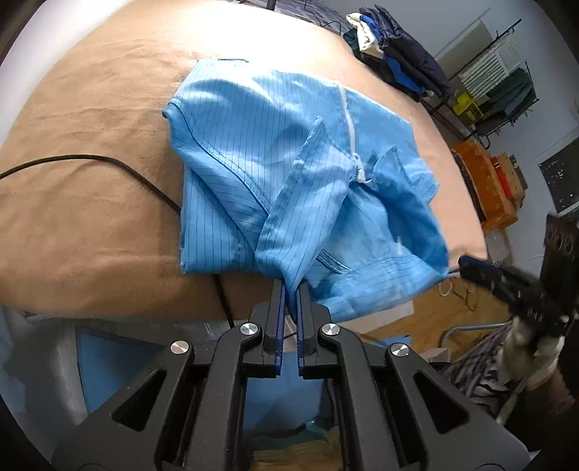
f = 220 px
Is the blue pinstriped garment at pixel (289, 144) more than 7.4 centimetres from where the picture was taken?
Yes
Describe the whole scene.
A light blue striped garment lies bunched on a wooden tabletop, with part of it hanging over the edge near a dark gripper. A black cable runs across the table and under the fabric. Dark folded cloth sits at the far side of the table, and a rack with items hanging on it stands in the background.
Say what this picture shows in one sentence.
A wrist-style camera view shows a black gripper at a crumpled light blue striped garment on a wooden table, with another dark gripper at the right.
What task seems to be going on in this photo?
A blue striped garment seems to be being handled or folded on a wooden table.
